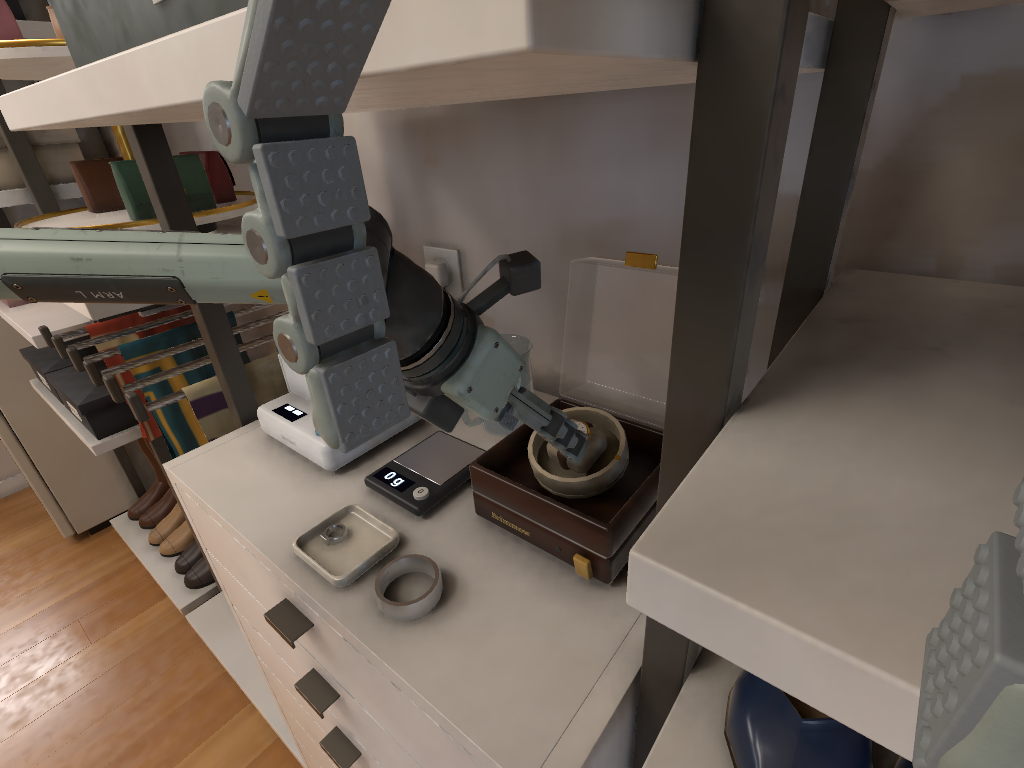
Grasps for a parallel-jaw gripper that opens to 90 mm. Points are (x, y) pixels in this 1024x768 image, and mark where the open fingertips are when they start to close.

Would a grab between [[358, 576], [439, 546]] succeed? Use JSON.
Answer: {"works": false, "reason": "slips"}

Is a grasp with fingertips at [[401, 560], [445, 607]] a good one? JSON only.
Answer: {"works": true}

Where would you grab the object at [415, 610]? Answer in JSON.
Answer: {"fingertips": [[364, 606], [451, 578]]}

